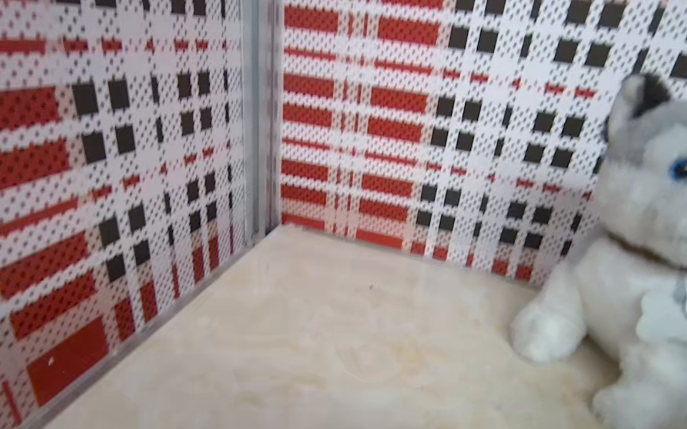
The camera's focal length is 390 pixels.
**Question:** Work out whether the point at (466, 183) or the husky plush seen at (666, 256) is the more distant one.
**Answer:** The point at (466, 183) is the farther one.

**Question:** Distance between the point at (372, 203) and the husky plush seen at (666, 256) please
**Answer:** Looks like 34.1 cm.

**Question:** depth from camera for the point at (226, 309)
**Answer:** It's roughly 37.1 cm from the lens.

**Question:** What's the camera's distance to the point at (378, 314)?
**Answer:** It's 38.6 cm away.

